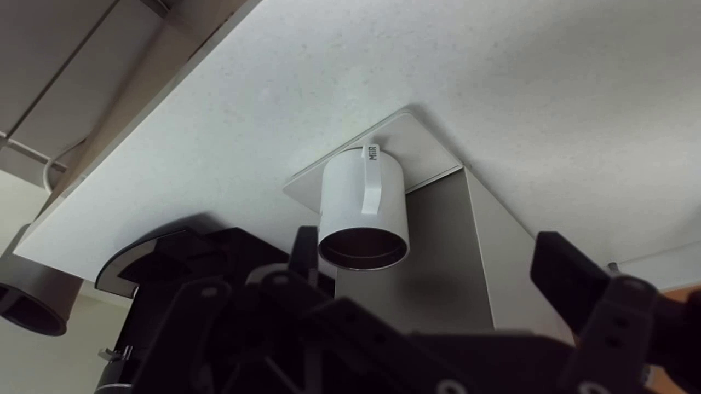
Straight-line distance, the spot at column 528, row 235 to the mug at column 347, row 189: 284 mm.
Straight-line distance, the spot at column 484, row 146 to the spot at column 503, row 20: 138 mm.
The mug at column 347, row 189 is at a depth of 364 mm.
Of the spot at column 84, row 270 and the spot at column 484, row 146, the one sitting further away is the spot at column 84, row 270.
